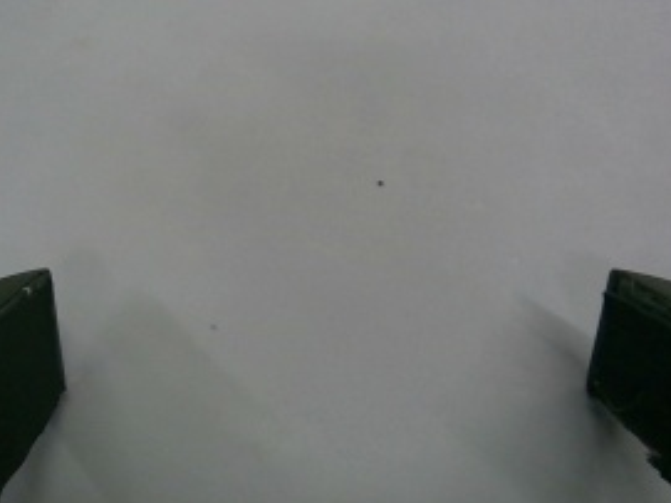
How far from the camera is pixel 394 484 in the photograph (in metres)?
0.092

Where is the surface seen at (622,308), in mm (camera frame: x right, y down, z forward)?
(40, 8, 81)

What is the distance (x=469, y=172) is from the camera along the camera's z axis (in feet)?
0.395

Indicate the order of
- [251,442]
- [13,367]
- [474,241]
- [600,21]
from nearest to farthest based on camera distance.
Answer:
[13,367] < [251,442] < [474,241] < [600,21]

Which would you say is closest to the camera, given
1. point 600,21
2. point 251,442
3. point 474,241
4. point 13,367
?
point 13,367

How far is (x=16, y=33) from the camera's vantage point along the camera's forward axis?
127 mm

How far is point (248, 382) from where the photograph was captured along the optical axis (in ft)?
0.317

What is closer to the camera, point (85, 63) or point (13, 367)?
point (13, 367)

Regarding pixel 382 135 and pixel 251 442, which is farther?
pixel 382 135

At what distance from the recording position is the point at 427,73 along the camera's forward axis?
131 mm

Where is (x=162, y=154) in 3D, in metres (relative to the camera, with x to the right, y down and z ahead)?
(-0.038, -0.021, 0.115)

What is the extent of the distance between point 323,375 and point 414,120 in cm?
6.2

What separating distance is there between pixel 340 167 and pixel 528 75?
53 mm

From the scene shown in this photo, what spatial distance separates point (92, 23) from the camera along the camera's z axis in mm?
130

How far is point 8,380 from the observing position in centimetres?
6.7

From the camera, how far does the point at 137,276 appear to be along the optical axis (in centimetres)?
10.3

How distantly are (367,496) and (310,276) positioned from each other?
41mm

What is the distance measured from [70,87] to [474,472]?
11.8cm

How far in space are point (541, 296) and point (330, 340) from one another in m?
0.042

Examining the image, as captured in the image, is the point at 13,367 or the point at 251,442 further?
the point at 251,442

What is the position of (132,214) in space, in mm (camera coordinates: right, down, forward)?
(-43, -8, 109)

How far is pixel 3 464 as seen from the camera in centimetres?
6.5
